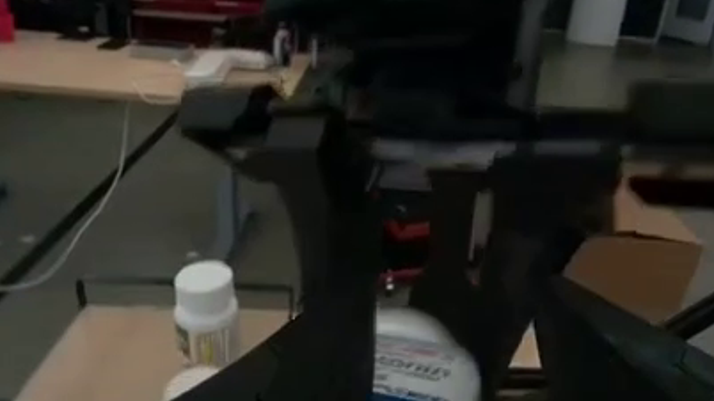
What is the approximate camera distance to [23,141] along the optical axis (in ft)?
11.455

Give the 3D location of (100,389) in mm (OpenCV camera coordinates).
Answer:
(-203, 151, 477)

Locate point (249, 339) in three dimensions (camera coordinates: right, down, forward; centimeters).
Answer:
(-9.8, 12.8, 54.0)

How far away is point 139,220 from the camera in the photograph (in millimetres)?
2774

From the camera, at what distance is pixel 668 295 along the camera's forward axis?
221.4 cm

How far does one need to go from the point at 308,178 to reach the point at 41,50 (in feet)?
8.493

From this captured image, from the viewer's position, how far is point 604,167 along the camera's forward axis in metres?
0.141

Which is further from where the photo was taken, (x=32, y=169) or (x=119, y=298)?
(x=32, y=169)

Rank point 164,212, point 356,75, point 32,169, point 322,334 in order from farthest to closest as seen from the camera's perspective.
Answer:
point 32,169, point 164,212, point 356,75, point 322,334

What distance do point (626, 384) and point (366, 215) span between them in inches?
4.92

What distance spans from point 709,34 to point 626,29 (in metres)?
0.910

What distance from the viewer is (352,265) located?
0.183m

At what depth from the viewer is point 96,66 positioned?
2.232 meters

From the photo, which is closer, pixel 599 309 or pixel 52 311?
pixel 599 309

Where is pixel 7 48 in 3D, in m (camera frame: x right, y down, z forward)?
(-1.357, -0.594, 2.377)

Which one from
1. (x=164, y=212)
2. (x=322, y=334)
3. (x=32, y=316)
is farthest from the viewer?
(x=164, y=212)

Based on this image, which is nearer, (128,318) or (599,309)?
(599,309)

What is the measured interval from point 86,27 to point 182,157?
2.956 ft

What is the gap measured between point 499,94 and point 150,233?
2702mm

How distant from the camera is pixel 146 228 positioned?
8.947 ft

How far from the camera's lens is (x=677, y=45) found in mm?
5953

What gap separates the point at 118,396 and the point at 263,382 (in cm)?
46.4

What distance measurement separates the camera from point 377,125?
0.183 metres
